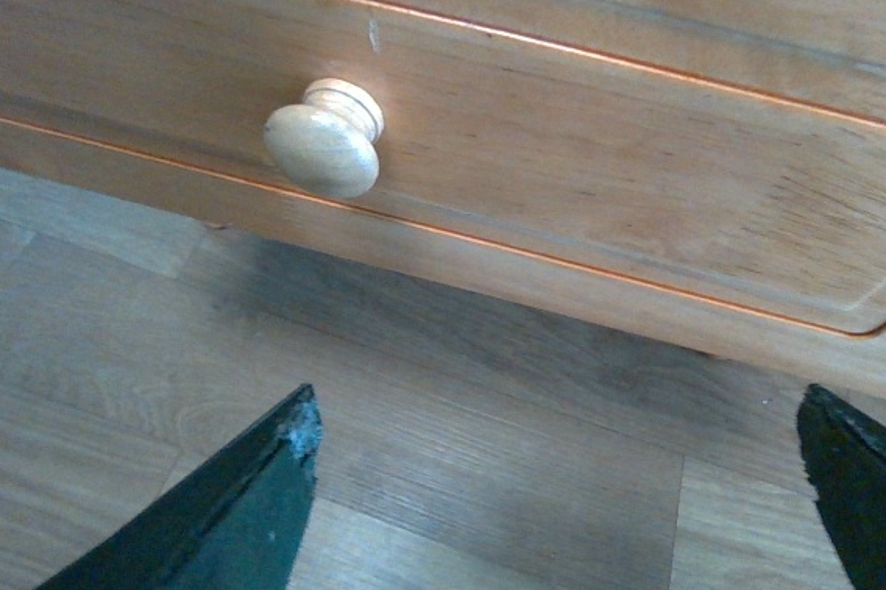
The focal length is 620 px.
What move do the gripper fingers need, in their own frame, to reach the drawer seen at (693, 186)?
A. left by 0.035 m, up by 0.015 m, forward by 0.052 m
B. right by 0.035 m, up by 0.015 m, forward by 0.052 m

B

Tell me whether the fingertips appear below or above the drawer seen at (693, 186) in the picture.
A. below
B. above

A

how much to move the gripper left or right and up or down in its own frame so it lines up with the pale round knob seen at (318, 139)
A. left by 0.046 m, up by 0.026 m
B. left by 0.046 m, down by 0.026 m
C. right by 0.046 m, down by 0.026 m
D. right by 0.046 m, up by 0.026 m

A

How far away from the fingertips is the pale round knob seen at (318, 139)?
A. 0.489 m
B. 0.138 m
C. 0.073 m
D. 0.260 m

C

